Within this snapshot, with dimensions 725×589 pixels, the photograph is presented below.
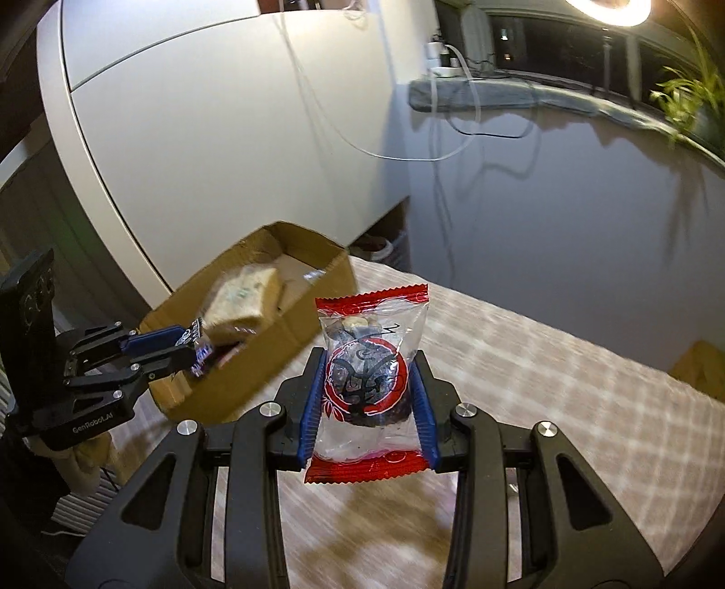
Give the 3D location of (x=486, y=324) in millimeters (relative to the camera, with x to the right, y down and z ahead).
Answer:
(125, 39, 264)

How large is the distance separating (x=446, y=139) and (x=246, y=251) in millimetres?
508

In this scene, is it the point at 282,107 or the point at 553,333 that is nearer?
the point at 553,333

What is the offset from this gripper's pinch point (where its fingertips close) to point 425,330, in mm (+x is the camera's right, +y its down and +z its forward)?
(60, 9, 146)

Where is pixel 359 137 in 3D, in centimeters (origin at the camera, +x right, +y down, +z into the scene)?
(-1.0, -31.7, 53.7)

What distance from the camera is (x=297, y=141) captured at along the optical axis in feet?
1.409

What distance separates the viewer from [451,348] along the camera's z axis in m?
0.255

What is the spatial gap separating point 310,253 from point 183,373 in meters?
0.232

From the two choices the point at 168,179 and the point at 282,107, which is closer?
the point at 168,179

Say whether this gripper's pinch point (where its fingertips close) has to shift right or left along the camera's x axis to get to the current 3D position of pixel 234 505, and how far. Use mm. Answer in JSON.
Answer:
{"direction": "left", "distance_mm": 29}

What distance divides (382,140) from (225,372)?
0.589 metres

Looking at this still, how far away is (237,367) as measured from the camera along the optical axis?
0.225 meters

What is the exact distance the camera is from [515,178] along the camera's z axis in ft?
1.711

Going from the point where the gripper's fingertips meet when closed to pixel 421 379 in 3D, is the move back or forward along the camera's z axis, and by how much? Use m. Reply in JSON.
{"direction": "back", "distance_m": 0.035}

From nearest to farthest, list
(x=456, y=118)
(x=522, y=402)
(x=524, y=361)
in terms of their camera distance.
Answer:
(x=522, y=402) < (x=524, y=361) < (x=456, y=118)

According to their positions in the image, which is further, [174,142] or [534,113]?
[534,113]

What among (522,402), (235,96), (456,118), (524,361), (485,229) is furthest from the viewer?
(485,229)

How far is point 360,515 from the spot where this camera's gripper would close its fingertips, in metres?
0.143

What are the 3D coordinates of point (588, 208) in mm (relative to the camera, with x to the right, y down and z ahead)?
(475, -165, 433)

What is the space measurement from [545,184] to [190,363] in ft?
2.165

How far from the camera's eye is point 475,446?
0.200ft

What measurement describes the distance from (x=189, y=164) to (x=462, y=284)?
78.9cm

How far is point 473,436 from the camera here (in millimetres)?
65

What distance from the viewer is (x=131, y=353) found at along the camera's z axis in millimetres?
156

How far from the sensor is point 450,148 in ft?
1.907

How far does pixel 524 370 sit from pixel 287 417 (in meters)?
0.225

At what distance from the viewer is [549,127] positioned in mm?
393
